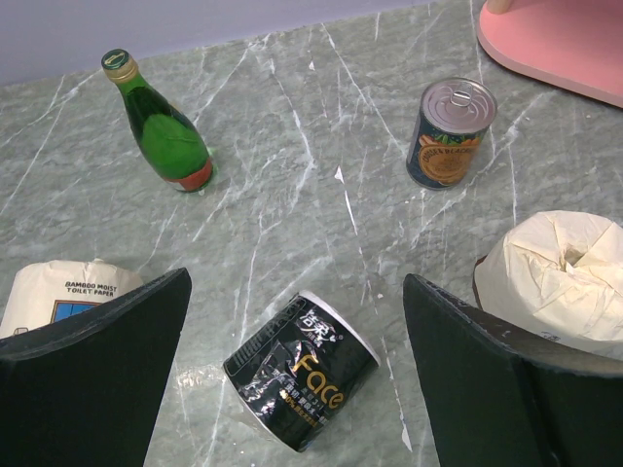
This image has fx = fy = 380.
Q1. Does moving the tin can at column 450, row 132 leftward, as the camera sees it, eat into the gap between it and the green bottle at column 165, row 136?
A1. yes

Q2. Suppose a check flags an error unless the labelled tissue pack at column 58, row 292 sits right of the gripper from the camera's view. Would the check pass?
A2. no

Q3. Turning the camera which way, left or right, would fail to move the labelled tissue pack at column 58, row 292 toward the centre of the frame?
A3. right

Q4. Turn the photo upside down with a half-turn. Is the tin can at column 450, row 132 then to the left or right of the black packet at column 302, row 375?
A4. left

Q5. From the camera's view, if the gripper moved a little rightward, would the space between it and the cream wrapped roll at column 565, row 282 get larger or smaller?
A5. smaller

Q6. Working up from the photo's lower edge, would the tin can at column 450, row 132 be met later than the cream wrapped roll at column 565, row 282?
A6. yes

